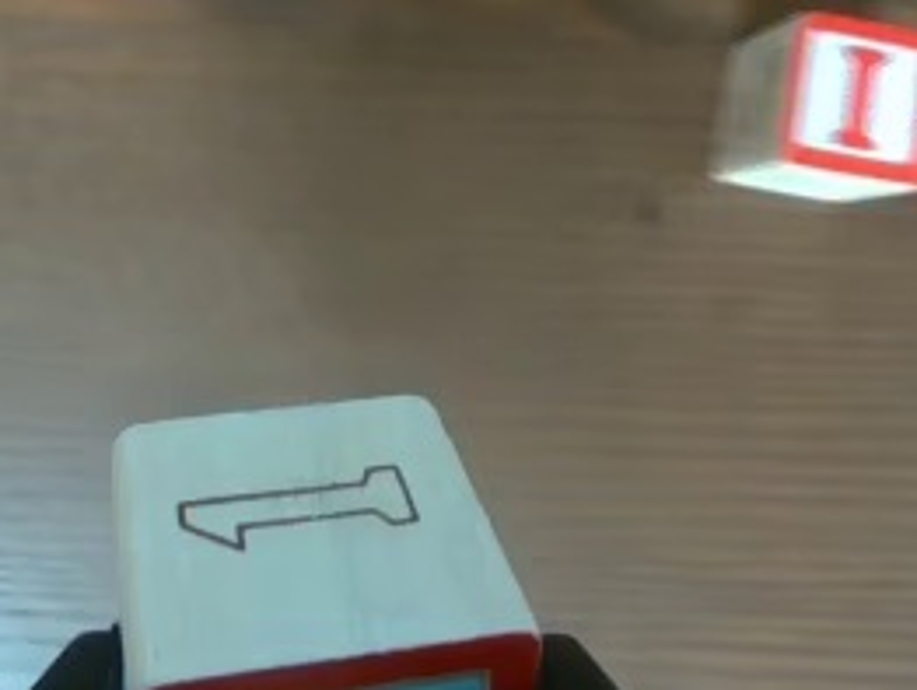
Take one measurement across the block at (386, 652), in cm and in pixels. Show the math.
Actual span ≈ 2.9 cm
Opposite edges: (123, 680), (537, 637)
Span in the image = sqrt((537 - 123)^2 + (680 - 637)^2) = 416 px
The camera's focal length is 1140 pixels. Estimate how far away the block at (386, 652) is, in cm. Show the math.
Depth = focal length * actual span / span in the image = 1140 * 2.9 / 416 = 7.9 cm
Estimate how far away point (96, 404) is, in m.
0.232
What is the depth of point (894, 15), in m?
0.246
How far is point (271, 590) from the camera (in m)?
0.083
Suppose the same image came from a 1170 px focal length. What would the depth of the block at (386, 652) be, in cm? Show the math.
Depth = focal length * actual span / span in the image = 1170 * 2.9 / 416 = 8.2 cm
